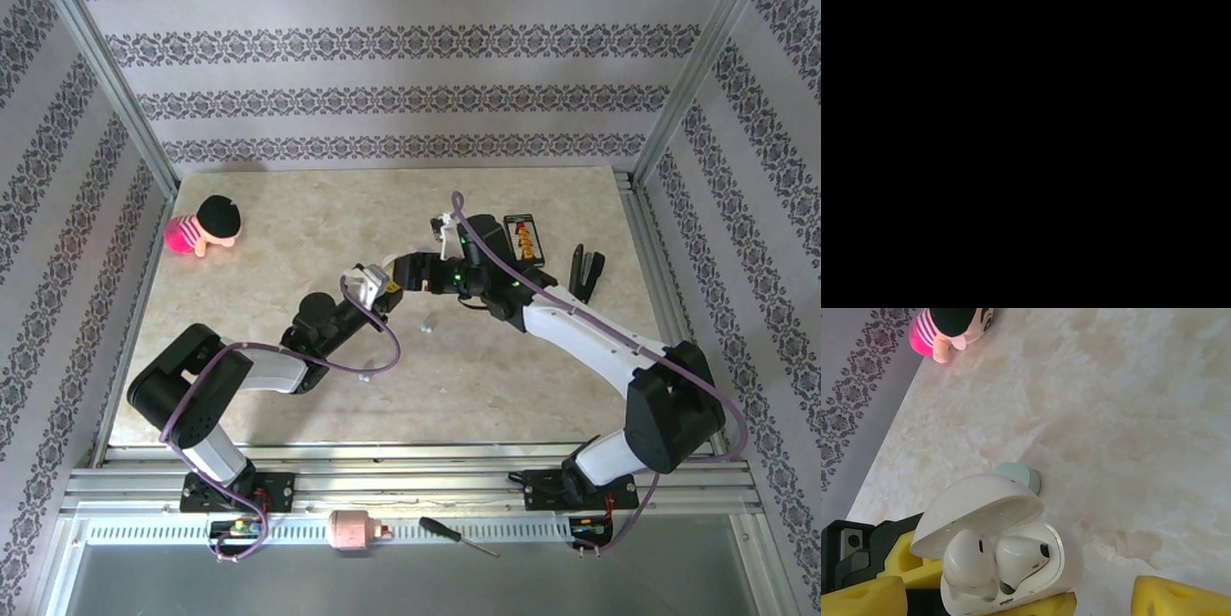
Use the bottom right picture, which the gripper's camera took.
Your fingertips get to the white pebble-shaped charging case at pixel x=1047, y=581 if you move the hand 0.8 cm right, 0.1 cm up and 0.3 cm forward.
